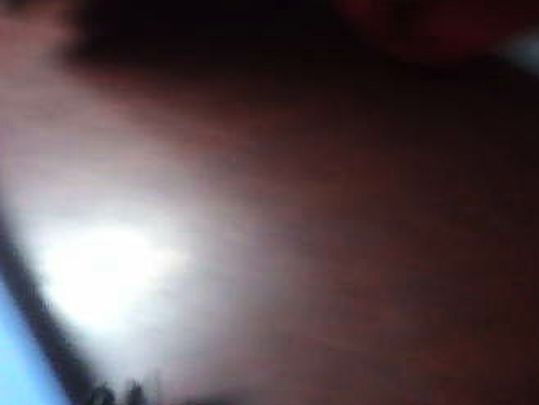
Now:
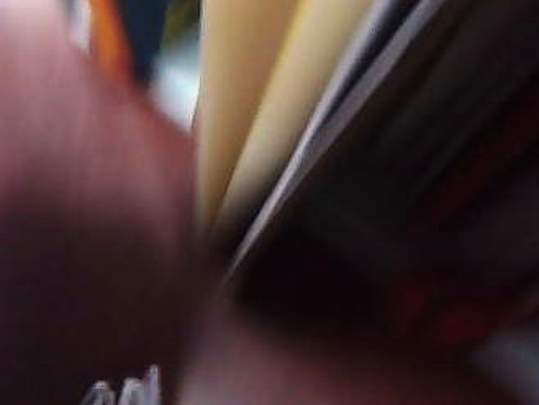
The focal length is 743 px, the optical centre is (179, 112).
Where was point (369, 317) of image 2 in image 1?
[296, 44]
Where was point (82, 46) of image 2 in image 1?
out of view
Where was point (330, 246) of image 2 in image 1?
out of view
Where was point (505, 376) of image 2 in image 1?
out of view
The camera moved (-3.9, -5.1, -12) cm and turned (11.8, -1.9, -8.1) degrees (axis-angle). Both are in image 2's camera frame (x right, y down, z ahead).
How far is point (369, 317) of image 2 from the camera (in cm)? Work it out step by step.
In image 1: (296, 44)
Lens distortion: small
Without the rotation = (296, 44) rotated by (-11.8, 1.9, 8.1) degrees = (320, 216)
Disparity in y = 216 - 317 = -101 px
Pixels from centre = 216 - 112 = 104 px
Depth = (focal length * move down - pixels from centre * move ahead) / disparity = (743 * (-5.1) - 104 * (-12)) / (-101) = (-3789.3 - (-1248)) / (-101) = -2541.3 / (-101) = 25.2 cm
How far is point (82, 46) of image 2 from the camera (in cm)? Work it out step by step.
In image 1: out of view, so can't triangulate
Estimated depth ~ 33.6 cm
